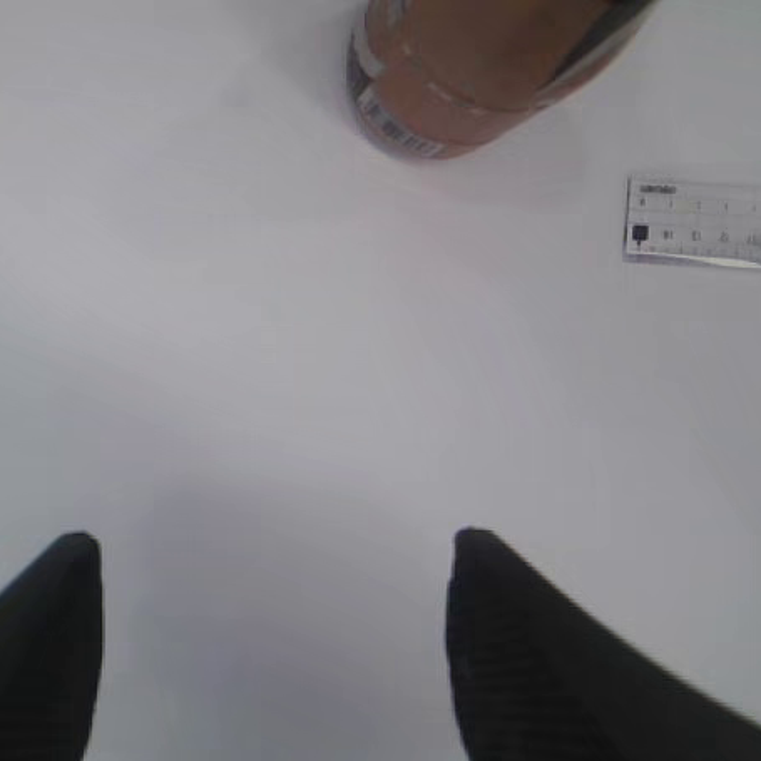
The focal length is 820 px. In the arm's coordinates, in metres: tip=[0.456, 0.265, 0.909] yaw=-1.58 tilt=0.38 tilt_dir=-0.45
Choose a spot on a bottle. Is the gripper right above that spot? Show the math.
Bottle: pixel (445, 74)
Spot straight below the gripper: (193, 461)
Gap right in the picture: about 0.056 m
Gap up in the picture: about 0.105 m
Picture right, in the arm's axes = (cos(yaw), sin(yaw)) = (cos(-1.58), sin(-1.58)) = (-0.009, -1.000)
Picture up, in the arm's axes = (-sin(yaw), cos(yaw)) = (1.000, -0.009)
Move = gap right * picture right + gap up * picture up = 0.056 * (-0.009, -1.000) + 0.105 * (1.000, -0.009) = (0.104, -0.057) m
Target = tip + move = (0.456, 0.265) + (0.104, -0.057) = (0.560, 0.208) m
Length of the move = sqrt(0.104^2 + (-0.057)^2) = 0.119 m
Lined up (within 0.02 m)? 0.119 >= 0.02, so no
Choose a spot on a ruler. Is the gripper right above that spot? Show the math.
Ruler: pixel (679, 221)
Spot straight below the gripper: (193, 461)
Gap right in the picture: about 0.168 m
Gap up in the picture: about 0.082 m
Picture right, in the arm's axes = (cos(yaw), sin(yaw)) = (cos(-1.58), sin(-1.58)) = (-0.009, -1.000)
Picture up, in the arm's axes = (-sin(yaw), cos(yaw)) = (1.000, -0.009)
Move = gap right * picture right + gap up * picture up = 0.168 * (-0.009, -1.000) + 0.082 * (1.000, -0.009) = (0.080, -0.169) m
Target = tip + move = (0.456, 0.265) + (0.080, -0.169) = (0.536, 0.096) m
Length of the move = sqrt(0.080^2 + (-0.169)^2) = 0.187 m
Lined up (within 0.02 m)? 0.187 >= 0.02, so no
